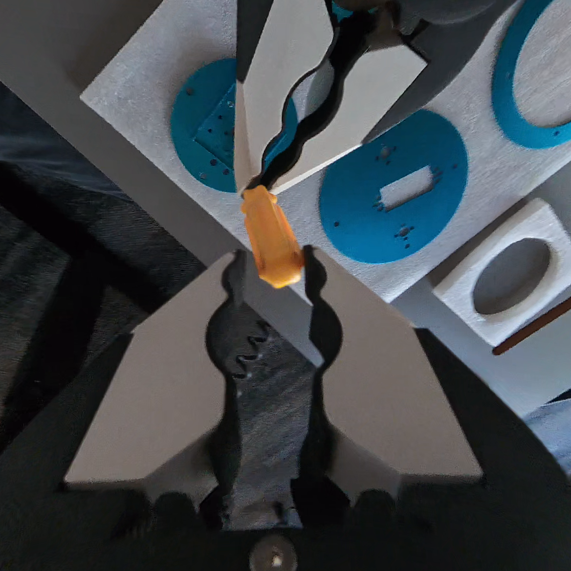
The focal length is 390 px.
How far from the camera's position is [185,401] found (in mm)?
76

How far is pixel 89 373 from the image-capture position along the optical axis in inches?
3.24

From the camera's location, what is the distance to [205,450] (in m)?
0.069

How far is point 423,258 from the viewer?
347 millimetres

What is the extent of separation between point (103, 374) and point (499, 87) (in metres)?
0.311

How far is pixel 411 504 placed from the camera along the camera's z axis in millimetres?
62

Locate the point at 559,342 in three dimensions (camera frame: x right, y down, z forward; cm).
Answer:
(32.5, 6.9, 47.4)

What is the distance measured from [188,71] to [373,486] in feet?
0.778

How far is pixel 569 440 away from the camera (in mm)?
2172

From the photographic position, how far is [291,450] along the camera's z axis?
1646mm

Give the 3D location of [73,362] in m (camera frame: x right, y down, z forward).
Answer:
(-0.357, 0.130, 0.655)

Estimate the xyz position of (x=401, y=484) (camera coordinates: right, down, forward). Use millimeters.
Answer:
(19, 32, 63)

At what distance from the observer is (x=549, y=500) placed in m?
0.061

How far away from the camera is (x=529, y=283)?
1.321 ft
